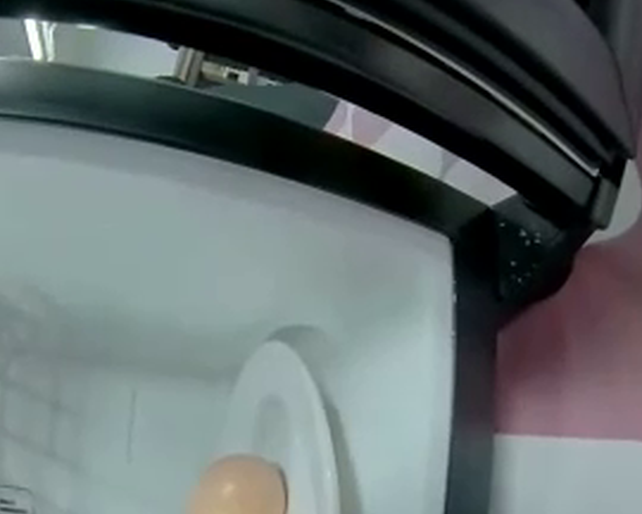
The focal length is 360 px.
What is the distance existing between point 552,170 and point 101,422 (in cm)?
28.5

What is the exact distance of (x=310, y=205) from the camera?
97 mm

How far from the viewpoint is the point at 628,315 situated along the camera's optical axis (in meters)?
0.09

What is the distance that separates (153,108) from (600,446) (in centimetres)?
15.7

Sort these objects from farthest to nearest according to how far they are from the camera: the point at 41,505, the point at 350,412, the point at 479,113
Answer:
the point at 41,505
the point at 350,412
the point at 479,113

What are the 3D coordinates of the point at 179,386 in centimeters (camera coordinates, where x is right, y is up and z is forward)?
(-10.7, -9.4, 24.6)

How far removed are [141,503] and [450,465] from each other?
23.5 centimetres

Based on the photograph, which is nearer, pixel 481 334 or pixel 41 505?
pixel 481 334

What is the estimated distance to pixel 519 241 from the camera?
110mm

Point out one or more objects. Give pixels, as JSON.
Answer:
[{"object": "egg plate", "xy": [300, 386]}]

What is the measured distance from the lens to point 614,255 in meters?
0.10

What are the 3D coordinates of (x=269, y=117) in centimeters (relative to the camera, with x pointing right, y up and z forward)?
(-1.3, 3.7, 9.5)

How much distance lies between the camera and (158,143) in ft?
0.28

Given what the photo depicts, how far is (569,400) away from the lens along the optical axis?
102 millimetres

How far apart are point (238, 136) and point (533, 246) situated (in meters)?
0.09

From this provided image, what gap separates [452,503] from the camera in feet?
0.29

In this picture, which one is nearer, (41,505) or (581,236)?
(581,236)

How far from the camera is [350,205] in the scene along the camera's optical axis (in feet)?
0.33
